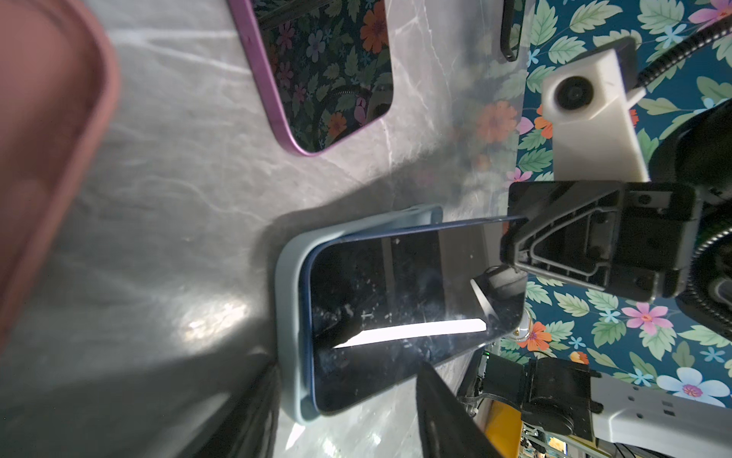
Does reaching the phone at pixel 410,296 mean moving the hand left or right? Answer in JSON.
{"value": "right"}

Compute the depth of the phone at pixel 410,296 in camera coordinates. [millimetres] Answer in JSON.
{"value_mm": 114}

